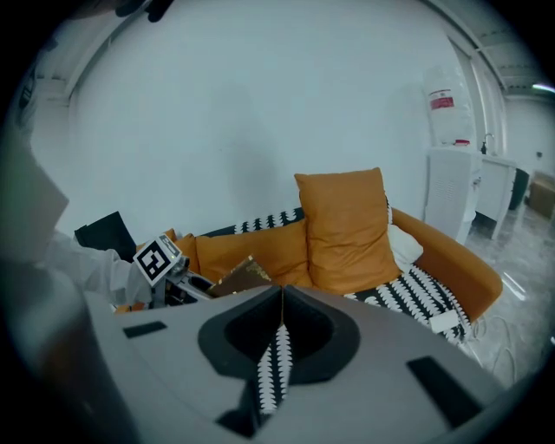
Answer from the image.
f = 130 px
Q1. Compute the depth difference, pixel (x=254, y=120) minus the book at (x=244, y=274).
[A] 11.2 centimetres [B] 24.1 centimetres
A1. B

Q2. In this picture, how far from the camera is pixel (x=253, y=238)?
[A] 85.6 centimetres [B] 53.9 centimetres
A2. B

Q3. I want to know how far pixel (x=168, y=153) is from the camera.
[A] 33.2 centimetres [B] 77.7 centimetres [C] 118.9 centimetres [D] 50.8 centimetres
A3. D

